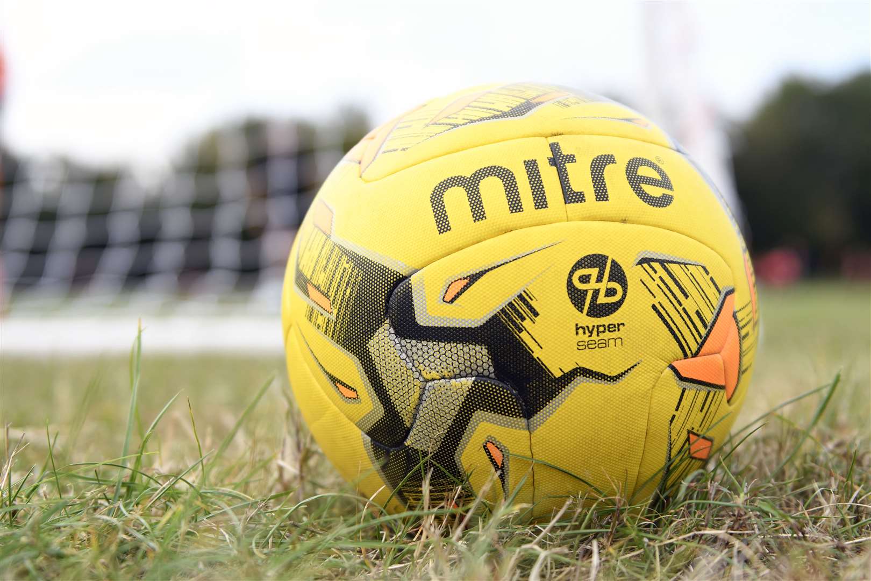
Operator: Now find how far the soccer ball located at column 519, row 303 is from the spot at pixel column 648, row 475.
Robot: About 4.2 in
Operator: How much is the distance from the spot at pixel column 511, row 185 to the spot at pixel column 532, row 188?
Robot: About 0.4 in
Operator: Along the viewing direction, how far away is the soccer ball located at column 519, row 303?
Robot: About 18.5 in
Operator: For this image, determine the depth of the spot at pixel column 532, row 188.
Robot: About 19.1 in
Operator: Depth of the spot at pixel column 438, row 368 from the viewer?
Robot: About 18.7 in
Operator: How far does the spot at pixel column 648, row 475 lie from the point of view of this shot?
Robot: About 19.6 in
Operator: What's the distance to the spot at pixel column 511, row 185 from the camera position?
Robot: About 19.1 in
